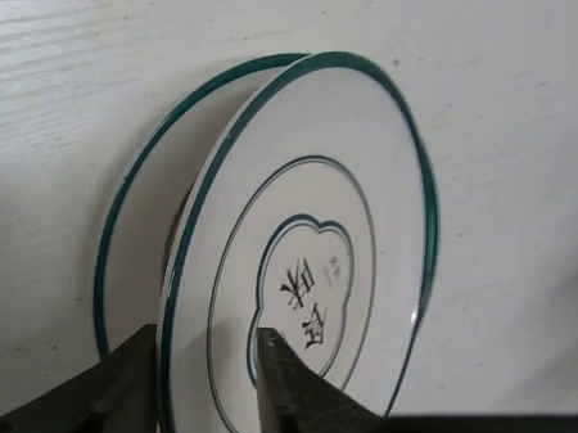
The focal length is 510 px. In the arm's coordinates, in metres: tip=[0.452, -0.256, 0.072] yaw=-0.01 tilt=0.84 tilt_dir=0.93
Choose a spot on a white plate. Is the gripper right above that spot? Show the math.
White plate: pixel (306, 238)
Going straight down, the gripper lands at: (192, 328)
Error right in the image ≈ 0.063 m
Error up in the image ≈ 0.021 m
Image right, in the arm's axes = (cos(yaw), sin(yaw)) = (cos(-0.01), sin(-0.01)) = (1.000, -0.010)
Image up, in the arm's axes = (-sin(yaw), cos(yaw)) = (0.010, 1.000)
Move = error right × image right + error up × image up = 0.063 × (1.000, -0.010) + 0.021 × (0.010, 1.000) = (0.063, 0.020) m
New position = tip + move = (0.452, -0.256) + (0.063, 0.020) = (0.515, -0.236) m
Length of the move = √(0.063² + 0.020²) = 0.066 m
Lined up (within 0.02 m)? 0.066 ≥ 0.02, so no
